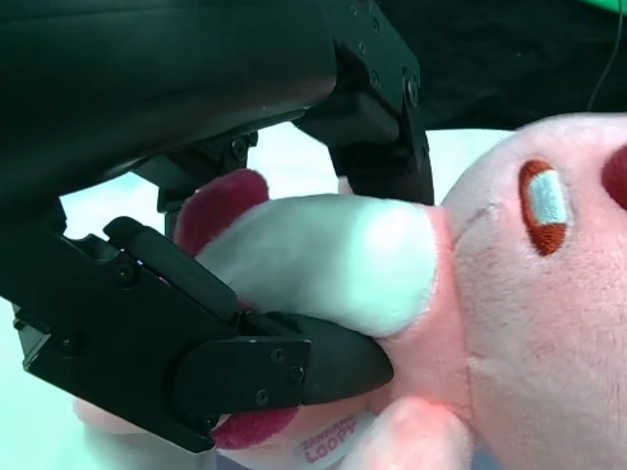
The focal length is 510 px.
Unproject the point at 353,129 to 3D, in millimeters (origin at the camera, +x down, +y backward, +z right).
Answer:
(-26, -125, 10)

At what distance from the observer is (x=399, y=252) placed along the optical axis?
10.2 cm

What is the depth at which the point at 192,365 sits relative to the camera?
8.9cm

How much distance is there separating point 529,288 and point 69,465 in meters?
0.194

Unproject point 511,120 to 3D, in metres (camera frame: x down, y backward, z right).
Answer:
(-0.185, -0.795, 0.319)

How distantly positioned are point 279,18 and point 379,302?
0.056m

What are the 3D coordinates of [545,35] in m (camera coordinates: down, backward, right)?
(-0.291, -0.707, 0.337)

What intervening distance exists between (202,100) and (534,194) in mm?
60

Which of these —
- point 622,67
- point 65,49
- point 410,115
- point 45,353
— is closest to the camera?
point 65,49

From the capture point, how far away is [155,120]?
6.8 centimetres

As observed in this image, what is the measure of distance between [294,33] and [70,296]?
53mm

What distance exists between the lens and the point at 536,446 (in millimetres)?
89

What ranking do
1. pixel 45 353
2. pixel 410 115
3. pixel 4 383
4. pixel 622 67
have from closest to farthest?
1. pixel 45 353
2. pixel 410 115
3. pixel 4 383
4. pixel 622 67

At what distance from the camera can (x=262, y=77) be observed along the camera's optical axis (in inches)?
2.98

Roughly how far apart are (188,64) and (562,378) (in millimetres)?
77

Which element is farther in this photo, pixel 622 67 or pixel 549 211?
pixel 622 67

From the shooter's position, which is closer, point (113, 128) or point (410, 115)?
point (113, 128)

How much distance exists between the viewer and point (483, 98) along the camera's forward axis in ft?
2.598

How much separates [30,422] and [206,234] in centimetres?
15.6

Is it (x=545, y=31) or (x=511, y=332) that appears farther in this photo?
(x=545, y=31)

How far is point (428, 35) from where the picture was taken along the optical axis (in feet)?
2.517

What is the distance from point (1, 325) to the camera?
254 mm

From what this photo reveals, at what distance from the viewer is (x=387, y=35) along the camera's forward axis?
0.417 ft
